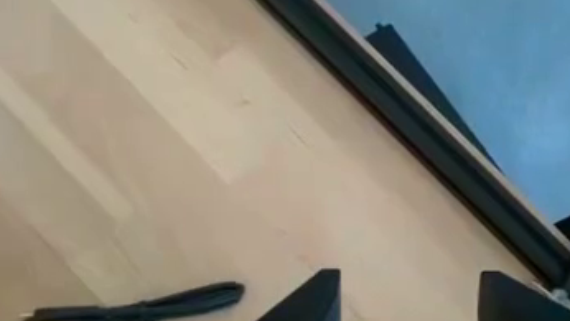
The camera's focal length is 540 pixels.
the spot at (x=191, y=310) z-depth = 0.295 metres
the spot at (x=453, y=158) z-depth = 0.330 metres
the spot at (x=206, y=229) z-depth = 0.317 metres
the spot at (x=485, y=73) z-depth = 1.351 metres
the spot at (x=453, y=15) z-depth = 1.403 metres
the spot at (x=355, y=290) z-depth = 0.310 metres
